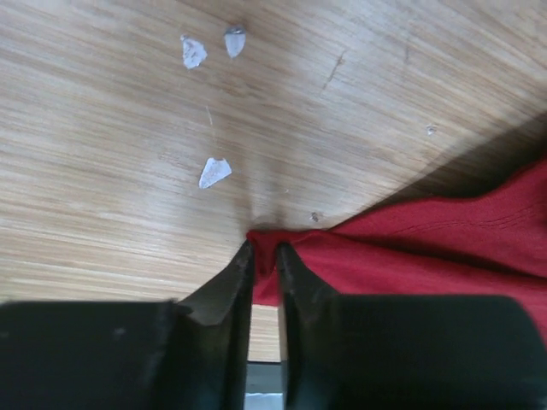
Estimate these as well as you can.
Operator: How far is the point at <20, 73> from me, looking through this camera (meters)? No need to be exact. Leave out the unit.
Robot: 0.08
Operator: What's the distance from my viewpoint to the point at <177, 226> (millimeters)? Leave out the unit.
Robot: 135
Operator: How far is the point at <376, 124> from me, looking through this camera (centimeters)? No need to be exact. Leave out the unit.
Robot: 10
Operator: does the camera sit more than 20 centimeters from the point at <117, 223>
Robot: no
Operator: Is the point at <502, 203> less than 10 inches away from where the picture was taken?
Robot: yes
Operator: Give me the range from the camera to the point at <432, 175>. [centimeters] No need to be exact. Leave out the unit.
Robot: 12
